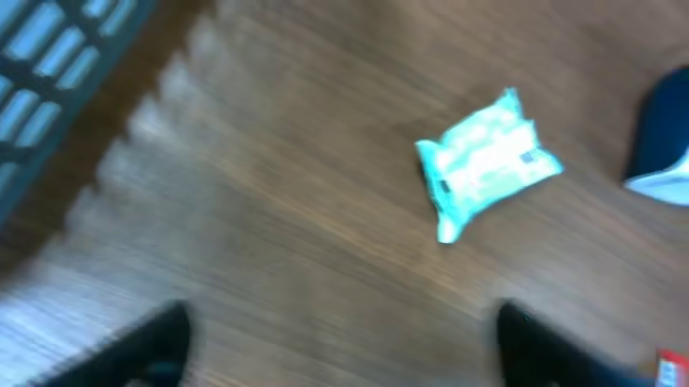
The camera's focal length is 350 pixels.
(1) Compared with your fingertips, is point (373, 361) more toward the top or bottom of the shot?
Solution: Bottom.
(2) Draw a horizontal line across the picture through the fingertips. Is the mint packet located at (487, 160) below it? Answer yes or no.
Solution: No.
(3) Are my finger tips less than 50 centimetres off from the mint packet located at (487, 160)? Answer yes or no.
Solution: Yes.
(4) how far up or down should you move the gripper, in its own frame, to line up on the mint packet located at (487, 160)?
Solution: 2.3 centimetres down.
